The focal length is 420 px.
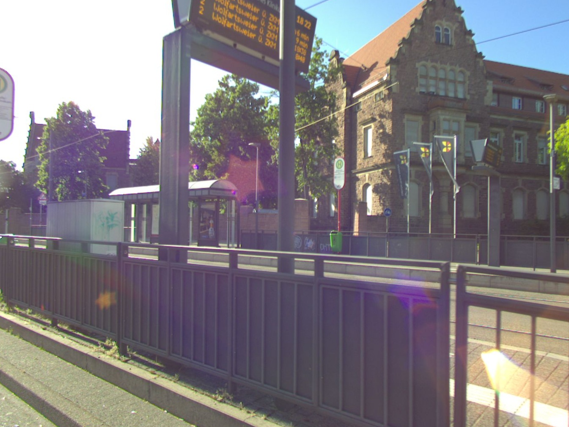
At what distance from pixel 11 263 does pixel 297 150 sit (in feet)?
15.2

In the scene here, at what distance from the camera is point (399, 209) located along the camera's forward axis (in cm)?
3235

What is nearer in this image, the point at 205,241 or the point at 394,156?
the point at 205,241

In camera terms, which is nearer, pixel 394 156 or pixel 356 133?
pixel 394 156

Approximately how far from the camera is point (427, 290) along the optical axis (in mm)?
9754

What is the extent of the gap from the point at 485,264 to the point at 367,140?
24.5 metres

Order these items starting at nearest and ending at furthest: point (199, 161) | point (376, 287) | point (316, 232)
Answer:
point (376, 287) → point (316, 232) → point (199, 161)

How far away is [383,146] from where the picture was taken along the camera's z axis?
33.3 meters

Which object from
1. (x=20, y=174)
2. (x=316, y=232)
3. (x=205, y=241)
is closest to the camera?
(x=316, y=232)

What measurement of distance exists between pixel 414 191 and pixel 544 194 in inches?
572

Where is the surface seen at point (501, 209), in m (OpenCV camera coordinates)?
(6.14, -0.11, 12.15)

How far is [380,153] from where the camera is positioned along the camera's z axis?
3354 centimetres

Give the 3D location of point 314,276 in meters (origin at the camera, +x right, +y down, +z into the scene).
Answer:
(0.88, 1.81, 12.40)

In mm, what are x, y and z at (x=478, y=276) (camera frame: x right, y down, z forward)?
(4708, 1487, 10395)

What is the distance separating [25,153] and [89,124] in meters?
25.7

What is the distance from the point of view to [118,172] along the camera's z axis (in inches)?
2913

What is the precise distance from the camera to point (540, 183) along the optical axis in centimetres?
3841

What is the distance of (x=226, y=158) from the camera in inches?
2034

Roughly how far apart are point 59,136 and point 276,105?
175 feet

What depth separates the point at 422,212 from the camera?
109 feet

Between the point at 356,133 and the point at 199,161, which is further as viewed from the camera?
the point at 199,161

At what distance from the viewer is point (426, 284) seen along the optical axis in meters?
10.8

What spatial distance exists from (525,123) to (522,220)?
8.37 metres
